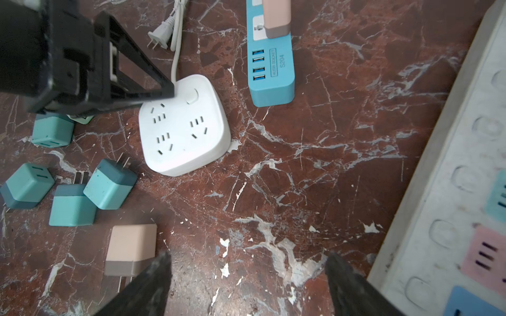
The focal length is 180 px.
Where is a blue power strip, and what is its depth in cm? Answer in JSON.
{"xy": [271, 71], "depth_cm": 18.9}
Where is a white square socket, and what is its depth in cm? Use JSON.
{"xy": [183, 124], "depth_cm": 19.7}
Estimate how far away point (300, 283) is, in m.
0.163
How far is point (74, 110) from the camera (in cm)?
14.1
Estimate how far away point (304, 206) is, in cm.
17.8
